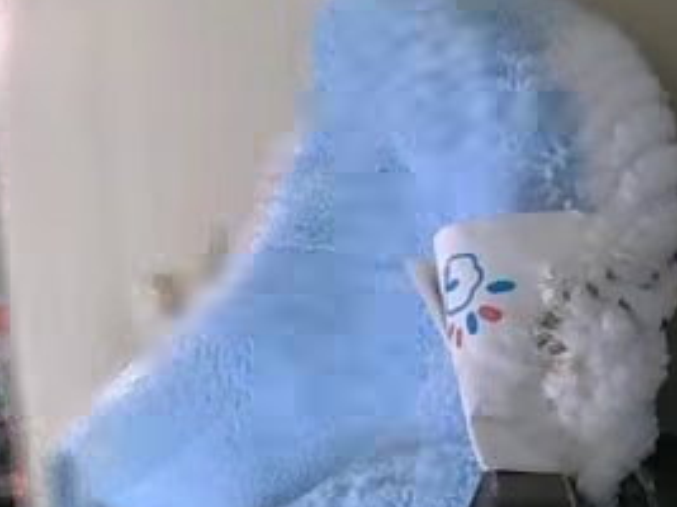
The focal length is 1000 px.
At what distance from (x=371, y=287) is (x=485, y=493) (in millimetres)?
66

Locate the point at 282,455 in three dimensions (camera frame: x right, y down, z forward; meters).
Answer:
(-0.009, 0.034, 0.167)

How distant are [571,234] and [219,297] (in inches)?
3.99

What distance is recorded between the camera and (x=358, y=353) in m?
0.14

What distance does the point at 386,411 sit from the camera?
0.14 meters

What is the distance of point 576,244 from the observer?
8.9 centimetres

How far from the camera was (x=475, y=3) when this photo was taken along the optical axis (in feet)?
0.37

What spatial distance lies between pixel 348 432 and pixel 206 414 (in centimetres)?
4.9

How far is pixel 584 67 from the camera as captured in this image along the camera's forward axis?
0.10m

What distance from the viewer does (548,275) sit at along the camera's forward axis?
88mm

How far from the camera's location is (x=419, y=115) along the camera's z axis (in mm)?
123

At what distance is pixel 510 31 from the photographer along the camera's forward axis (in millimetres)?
107

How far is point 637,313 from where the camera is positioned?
0.277 feet

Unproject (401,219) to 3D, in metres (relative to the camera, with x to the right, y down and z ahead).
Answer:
(0.009, -0.004, 0.132)

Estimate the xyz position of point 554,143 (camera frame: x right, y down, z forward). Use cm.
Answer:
(2.1, -1.1, 9.8)

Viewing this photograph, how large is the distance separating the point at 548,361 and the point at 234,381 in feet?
0.33
